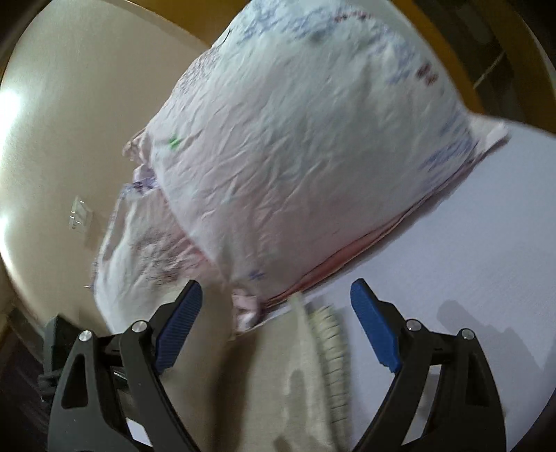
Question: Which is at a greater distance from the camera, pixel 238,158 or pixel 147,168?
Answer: Pixel 147,168

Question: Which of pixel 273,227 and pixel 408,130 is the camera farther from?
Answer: Pixel 273,227

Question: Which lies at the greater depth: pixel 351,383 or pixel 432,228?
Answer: Pixel 432,228

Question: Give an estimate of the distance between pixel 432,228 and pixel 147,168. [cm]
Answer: 49 cm

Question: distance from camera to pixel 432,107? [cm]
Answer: 14 cm

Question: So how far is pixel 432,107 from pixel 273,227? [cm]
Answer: 22 cm

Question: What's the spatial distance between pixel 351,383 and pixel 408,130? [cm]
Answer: 23 cm

